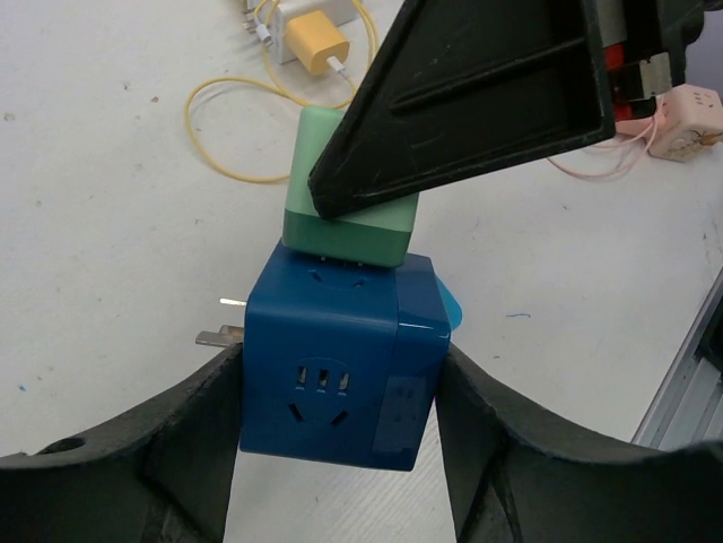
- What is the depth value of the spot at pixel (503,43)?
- The z-distance from the camera to the spot at pixel (503,43) is 11.2 cm.
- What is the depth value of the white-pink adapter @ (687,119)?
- The z-distance from the camera to the white-pink adapter @ (687,119) is 44.9 cm.
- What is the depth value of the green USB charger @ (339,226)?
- The z-distance from the camera to the green USB charger @ (339,226) is 13.4 cm.
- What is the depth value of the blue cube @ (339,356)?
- The z-distance from the camera to the blue cube @ (339,356) is 12.4 cm.
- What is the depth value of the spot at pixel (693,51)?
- The z-distance from the camera to the spot at pixel (693,51) is 58.8 cm.
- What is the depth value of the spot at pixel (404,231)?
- The z-distance from the camera to the spot at pixel (404,231) is 13.6 cm.
